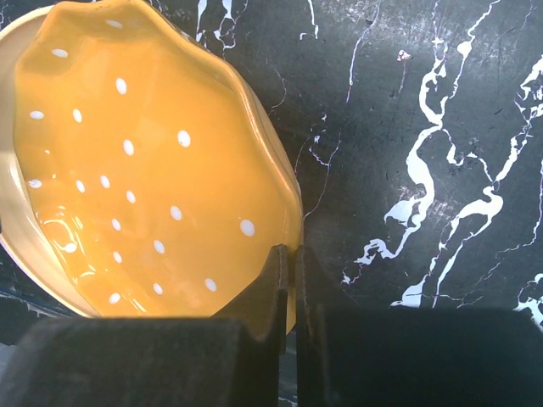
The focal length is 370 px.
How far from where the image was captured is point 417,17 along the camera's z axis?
0.189 metres

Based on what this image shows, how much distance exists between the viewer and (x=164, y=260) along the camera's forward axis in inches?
8.40

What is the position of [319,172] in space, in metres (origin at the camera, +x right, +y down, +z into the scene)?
(0.030, -0.019, 0.227)

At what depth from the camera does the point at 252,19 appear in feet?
0.681

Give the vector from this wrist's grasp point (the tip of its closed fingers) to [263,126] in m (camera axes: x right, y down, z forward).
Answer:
(-0.012, -0.050, -0.004)

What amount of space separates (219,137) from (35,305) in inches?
10.01

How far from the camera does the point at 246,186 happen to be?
161mm

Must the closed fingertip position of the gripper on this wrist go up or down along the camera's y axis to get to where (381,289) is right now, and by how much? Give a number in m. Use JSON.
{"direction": "down", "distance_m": 0.038}

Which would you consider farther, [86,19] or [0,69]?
[0,69]

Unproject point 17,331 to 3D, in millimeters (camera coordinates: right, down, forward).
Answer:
(-215, 110, 326)

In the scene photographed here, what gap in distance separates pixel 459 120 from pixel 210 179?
142mm

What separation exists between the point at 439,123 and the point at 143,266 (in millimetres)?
193

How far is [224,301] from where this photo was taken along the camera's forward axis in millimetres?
196

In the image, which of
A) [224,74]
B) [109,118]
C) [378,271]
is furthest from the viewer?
[378,271]

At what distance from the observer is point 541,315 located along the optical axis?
22.5cm

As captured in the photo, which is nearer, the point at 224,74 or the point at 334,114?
the point at 224,74

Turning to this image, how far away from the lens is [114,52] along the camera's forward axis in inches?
6.93

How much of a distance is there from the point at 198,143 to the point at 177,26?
93 mm

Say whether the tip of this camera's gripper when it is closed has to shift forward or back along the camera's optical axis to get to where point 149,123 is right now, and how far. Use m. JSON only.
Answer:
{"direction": "forward", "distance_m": 0.033}

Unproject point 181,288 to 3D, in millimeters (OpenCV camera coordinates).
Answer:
(-50, 48, 213)

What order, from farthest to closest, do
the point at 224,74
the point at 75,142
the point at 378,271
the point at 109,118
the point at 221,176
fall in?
the point at 378,271, the point at 75,142, the point at 109,118, the point at 221,176, the point at 224,74

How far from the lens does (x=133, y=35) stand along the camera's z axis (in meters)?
0.165

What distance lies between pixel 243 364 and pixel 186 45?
142 mm

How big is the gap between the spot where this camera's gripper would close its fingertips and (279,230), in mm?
14

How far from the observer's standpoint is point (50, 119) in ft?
0.712

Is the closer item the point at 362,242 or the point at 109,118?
the point at 109,118

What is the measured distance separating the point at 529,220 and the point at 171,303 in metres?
0.220
